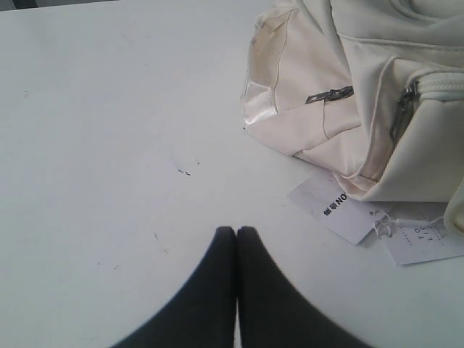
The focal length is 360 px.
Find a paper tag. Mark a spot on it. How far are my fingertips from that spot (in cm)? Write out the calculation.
Where the fingertips would meet: at (235, 253), depth ≈ 12.0 cm
Paper tag: at (320, 196), depth ≈ 29.4 cm
Ahead = object depth − fingertip depth = 29.4 − 12.0 = 17.4 cm
Right of the fingertips ≈ 7.2 cm
Down from the fingertips ≈ -0.1 cm
Straight-line distance = √(ahead² + right² + down²) = √(17.4² + 7.2² + (-0.1)²) = 18.8 cm
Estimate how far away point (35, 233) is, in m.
0.284
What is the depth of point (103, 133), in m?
0.376
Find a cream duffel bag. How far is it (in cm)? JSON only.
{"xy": [324, 75], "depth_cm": 31.8}
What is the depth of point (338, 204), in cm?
28.7
